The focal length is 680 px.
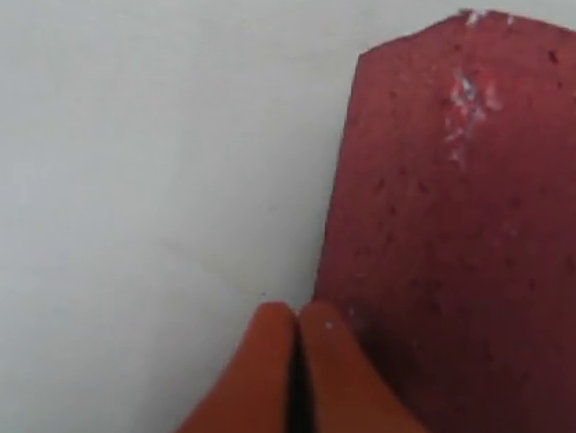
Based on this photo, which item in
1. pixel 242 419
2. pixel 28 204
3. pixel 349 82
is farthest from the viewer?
pixel 349 82

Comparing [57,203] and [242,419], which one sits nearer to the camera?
[242,419]

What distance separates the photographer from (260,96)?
162 mm

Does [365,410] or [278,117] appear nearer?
[365,410]

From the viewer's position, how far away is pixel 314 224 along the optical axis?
0.166 m

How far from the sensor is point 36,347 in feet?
0.477

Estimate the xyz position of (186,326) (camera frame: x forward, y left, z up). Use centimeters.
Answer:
(15.6, 2.3, -2.5)

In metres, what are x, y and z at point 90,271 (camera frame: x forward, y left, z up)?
(0.149, 0.043, -0.012)

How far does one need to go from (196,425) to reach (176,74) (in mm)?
95

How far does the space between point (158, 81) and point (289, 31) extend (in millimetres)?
35

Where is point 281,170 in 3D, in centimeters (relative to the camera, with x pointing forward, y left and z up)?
(16.3, 0.2, 1.1)

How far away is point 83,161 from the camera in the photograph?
14.9cm

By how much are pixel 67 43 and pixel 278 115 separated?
50 millimetres

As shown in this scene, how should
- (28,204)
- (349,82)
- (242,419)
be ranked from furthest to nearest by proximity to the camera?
(349,82) > (28,204) > (242,419)

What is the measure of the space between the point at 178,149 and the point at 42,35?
38 mm

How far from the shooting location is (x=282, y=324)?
107 millimetres

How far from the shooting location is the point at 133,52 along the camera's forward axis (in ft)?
0.500

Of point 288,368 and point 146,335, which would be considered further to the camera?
point 146,335

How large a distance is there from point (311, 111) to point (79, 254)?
2.50 inches

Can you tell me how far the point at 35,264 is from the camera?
0.145 metres

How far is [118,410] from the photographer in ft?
0.495

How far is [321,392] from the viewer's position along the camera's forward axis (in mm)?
88

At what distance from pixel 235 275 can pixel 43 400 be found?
0.048 meters
